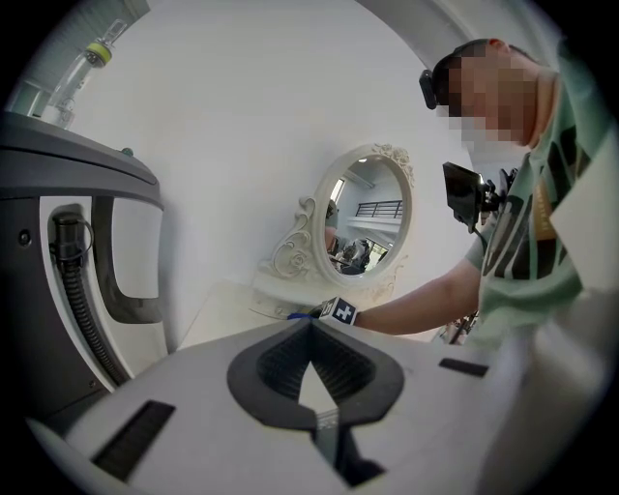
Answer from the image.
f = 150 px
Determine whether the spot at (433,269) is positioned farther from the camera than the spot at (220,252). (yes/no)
Yes.
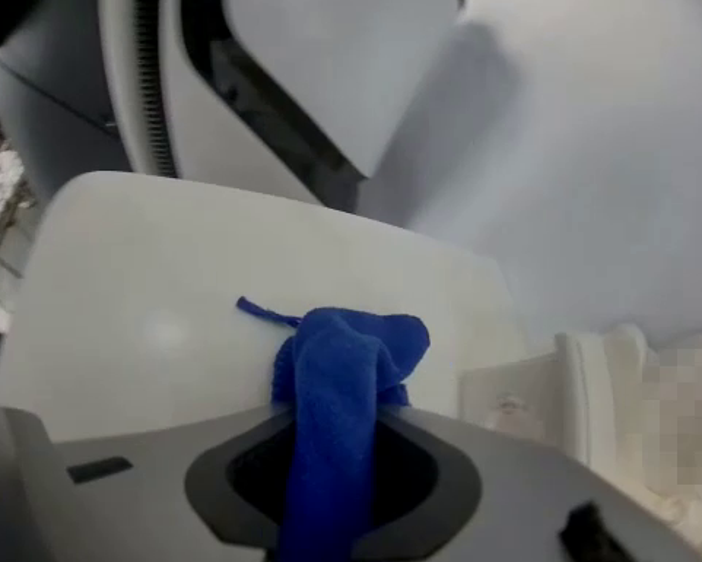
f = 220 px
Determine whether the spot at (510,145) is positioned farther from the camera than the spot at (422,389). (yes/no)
Yes.
